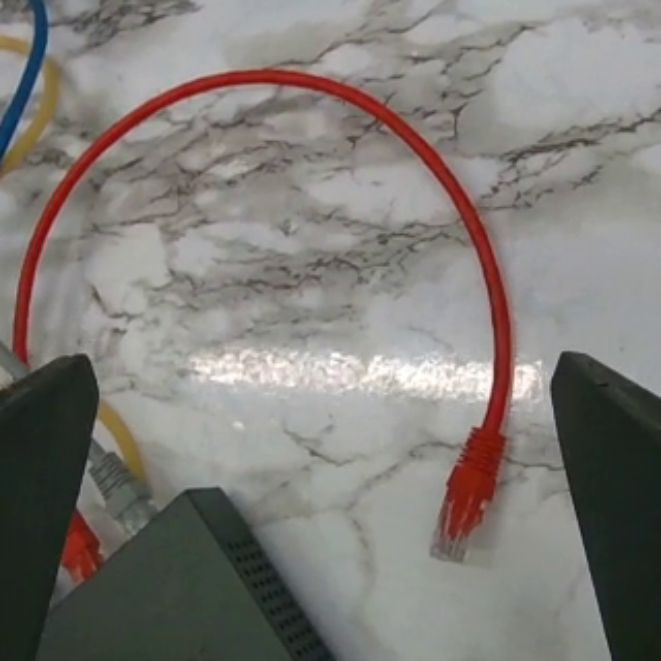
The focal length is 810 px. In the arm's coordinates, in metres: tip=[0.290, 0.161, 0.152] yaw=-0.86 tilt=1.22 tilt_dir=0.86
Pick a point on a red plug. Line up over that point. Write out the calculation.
Red plug: at (474, 480)
Going straight down, the gripper lands at: (485, 441)
Offset right in the image ~ -0.003 m
Offset up in the image ~ -0.012 m
Image right, in the arm's axes = (cos(yaw), sin(yaw)) = (cos(-0.86), sin(-0.86)) = (0.652, -0.758)
Image up, in the arm's axes = (-sin(yaw), cos(yaw)) = (0.758, 0.652)
Move = offset right * image right + offset up * image up = -0.003 * (0.652, -0.758) + (-0.012) * (0.758, 0.652) = (-0.011, -0.006) m
Goal = tip + move = (0.290, 0.161) + (-0.011, -0.006) = (0.279, 0.155) m
Distance to move = sqrt((-0.011)**2 + (-0.006)**2) = 0.013 m
Lined up to begin with (within 0.02 m)? 0.013 < 0.02, so yes
